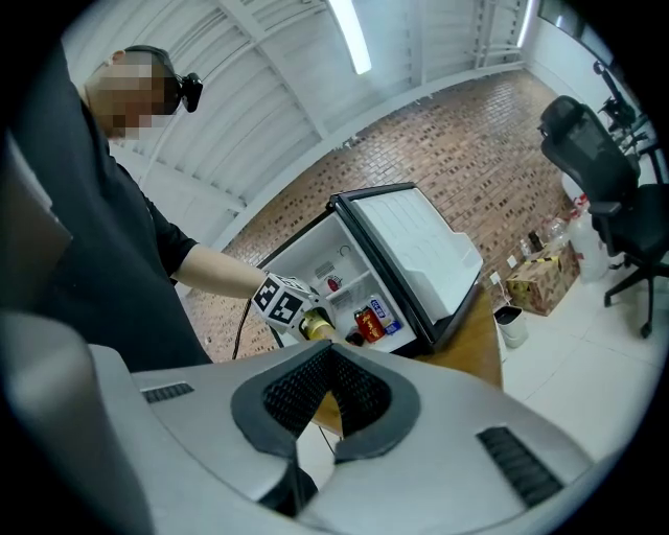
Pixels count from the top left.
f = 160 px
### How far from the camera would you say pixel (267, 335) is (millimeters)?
The depth is 1878 millimeters.

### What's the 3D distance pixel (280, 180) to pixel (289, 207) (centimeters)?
Around 49.0 centimeters.

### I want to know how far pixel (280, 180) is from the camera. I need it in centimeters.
200.0 centimeters from the camera.

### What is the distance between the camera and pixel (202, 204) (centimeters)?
I'd estimate 182.6 centimeters.

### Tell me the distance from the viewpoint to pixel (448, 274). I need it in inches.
I'd say 16.6 inches.

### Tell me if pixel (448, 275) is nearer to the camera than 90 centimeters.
yes

